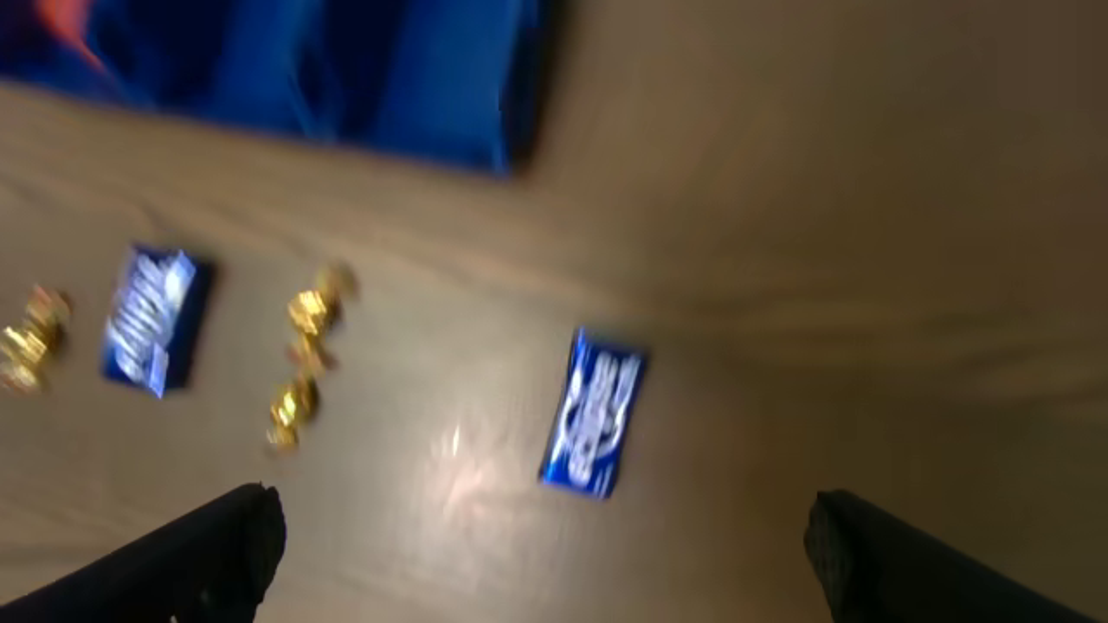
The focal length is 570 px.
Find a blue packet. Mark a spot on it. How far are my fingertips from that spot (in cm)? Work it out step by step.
Where the fingertips would meet: pixel (552, 491), depth ≈ 9.9 cm
Blue packet: pixel (579, 468), depth ≈ 28.1 cm
Forward = object depth − fingertip depth = 28.1 − 9.9 = 18.2 cm
Right of the fingertips ≈ 1.4 cm
Down from the fingertips ≈ 4.5 cm
Straight-line distance = √(forward² + right² + down²) = √(18.2² + 1.4² + 4.5²) = 18.8 cm
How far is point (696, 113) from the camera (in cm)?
31.1
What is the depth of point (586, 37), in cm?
31.8
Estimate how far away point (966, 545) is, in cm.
28.6
